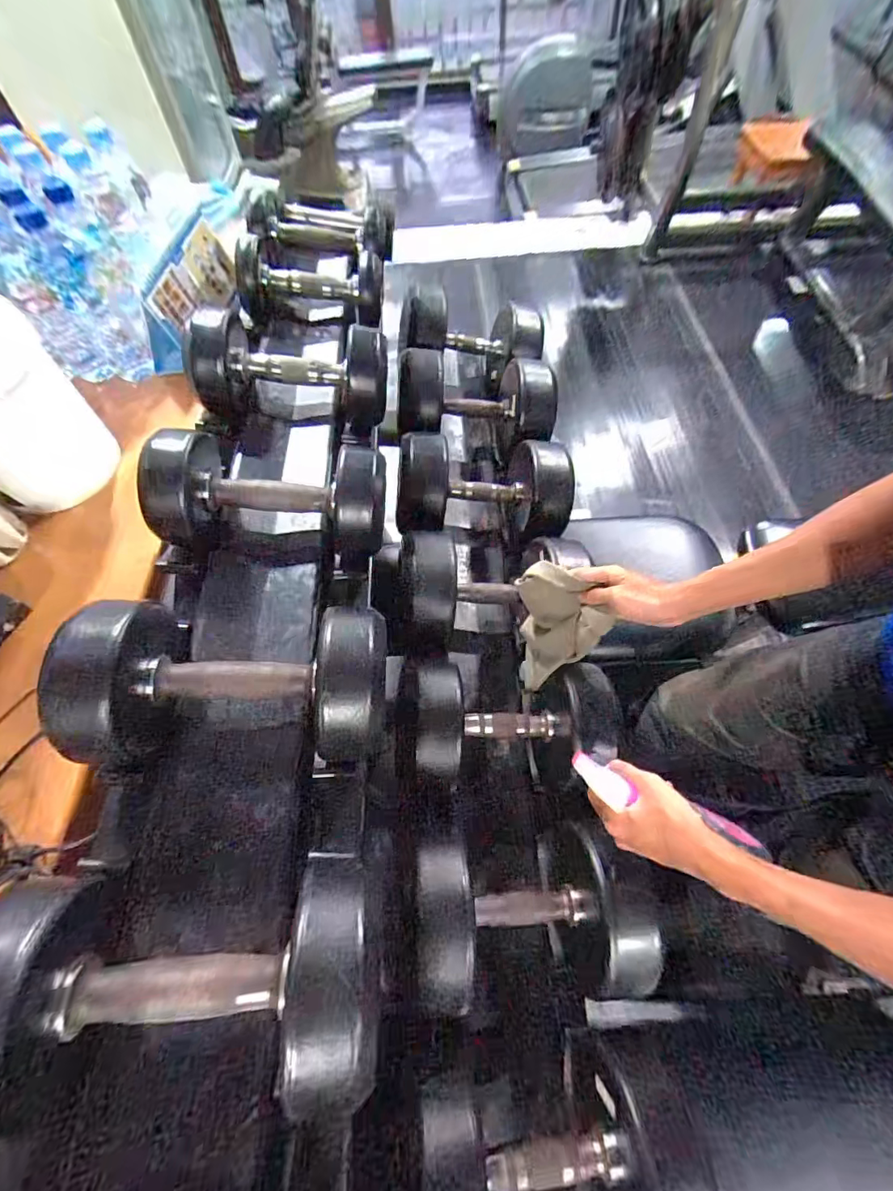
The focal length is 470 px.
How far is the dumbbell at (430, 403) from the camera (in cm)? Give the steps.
Edge pixels: (397, 396), (557, 411)
True size ~ 32.1 cm
Size in pixels = sqrt((557 - 397)**2 + (411 - 396)**2) = 161 px
Depth = focal length * true size / size in pixels = 470 * 32.1 / 161 = 93.7 cm
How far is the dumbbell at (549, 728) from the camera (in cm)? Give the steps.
Edge pixels: (395, 723), (620, 730)
True size ~ 29.9 cm
Size in pixels = sqrt((620 - 395)**2 + (730 - 723)**2) = 225 px
Depth = focal length * true size / size in pixels = 470 * 29.9 / 225 = 62.5 cm
